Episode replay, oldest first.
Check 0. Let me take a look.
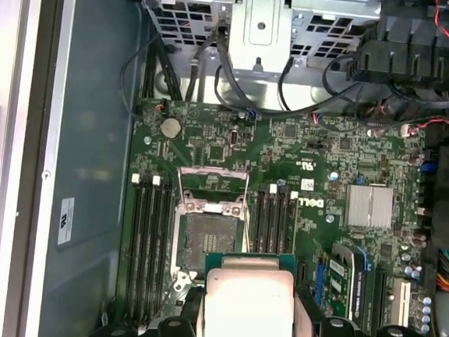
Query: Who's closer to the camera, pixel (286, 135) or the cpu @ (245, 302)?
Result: cpu @ (245, 302)
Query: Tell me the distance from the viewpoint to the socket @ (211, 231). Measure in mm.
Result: 314
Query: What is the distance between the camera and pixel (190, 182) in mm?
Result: 320
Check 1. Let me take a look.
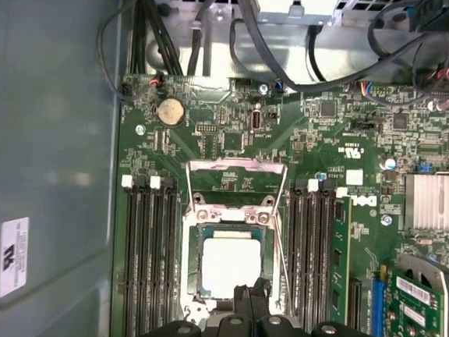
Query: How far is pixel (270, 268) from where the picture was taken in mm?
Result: 238
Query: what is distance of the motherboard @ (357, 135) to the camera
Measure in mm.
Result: 243
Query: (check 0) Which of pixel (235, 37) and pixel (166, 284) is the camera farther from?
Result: pixel (166, 284)
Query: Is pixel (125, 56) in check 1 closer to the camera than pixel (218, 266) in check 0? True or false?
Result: false
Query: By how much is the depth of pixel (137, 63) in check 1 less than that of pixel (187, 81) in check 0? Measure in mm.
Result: 82
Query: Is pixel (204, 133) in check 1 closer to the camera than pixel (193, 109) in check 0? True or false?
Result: true
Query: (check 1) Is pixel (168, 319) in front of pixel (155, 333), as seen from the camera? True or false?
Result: false
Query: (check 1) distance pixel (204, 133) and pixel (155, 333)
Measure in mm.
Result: 168
